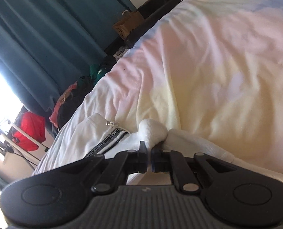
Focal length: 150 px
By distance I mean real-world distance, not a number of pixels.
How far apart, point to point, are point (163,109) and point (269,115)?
5.6 in

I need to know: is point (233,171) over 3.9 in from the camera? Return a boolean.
False

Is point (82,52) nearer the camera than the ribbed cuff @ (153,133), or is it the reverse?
The ribbed cuff @ (153,133)

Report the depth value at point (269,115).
4.3 in

